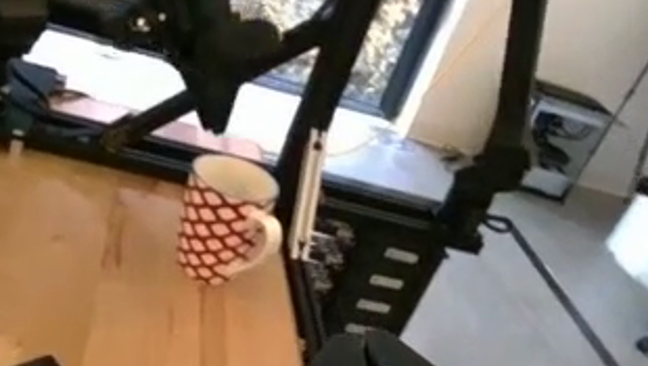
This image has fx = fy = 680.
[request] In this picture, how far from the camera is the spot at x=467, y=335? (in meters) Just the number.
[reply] 2.368
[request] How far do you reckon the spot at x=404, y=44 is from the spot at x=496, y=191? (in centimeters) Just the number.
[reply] 284.3
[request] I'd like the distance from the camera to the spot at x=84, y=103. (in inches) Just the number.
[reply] 34.4
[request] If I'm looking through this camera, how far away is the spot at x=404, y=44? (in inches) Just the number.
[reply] 142.4
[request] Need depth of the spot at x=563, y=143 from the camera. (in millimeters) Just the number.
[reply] 3766
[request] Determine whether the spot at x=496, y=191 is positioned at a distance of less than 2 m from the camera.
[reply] yes
